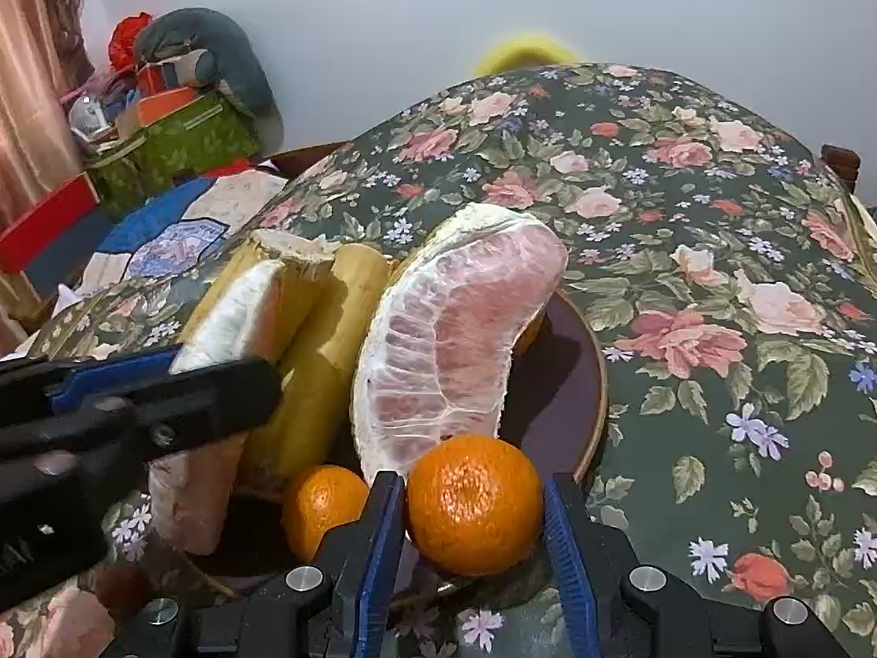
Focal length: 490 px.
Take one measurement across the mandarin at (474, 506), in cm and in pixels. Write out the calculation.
Actual size ~ 3.5 cm
Endpoints: (474, 435), (474, 576)
Size in the image = 576 - 435 = 141 px
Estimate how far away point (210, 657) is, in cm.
6.0
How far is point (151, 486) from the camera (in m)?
0.111
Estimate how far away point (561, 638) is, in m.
0.124
